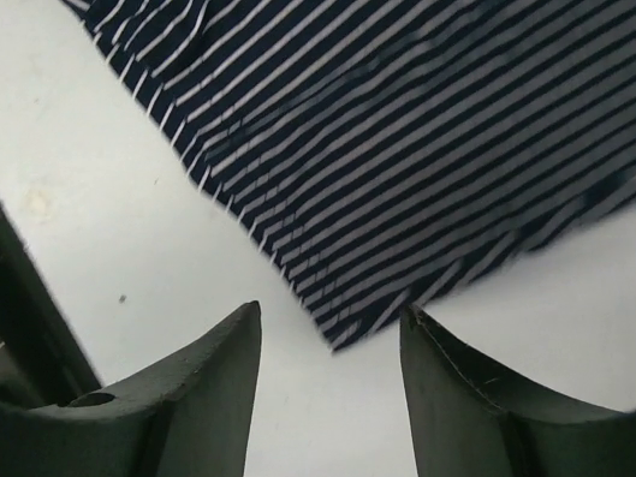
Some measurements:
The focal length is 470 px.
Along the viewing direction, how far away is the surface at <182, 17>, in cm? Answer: The surface at <182, 17> is at a depth of 15.7 cm.
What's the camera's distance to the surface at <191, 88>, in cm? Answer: The range from the camera to the surface at <191, 88> is 16.7 cm.
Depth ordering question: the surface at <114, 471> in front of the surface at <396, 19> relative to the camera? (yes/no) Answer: Yes
